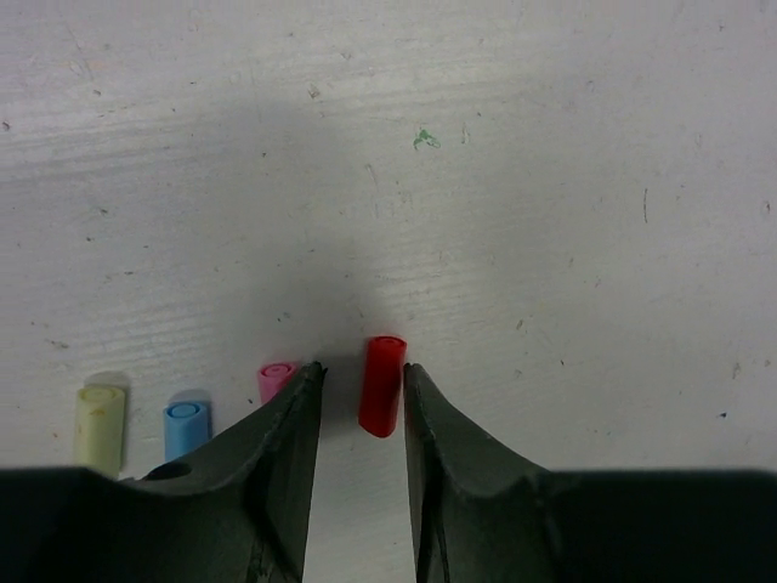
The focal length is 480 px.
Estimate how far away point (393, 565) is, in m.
0.18
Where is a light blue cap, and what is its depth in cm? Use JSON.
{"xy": [187, 418], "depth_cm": 14.0}
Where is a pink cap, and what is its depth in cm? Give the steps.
Position in the image: (273, 375)
Edge pixels: (258, 391), (287, 362)
Apparent size = sqrt((287 - 258)^2 + (391 - 362)^2) = 41 px
True size: about 1.2 cm
Distance from the camera = focal length * true size / apparent size = 480 * 1.2 / 41 = 14.0 cm
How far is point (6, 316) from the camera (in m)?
0.13
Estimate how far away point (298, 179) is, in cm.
13.3
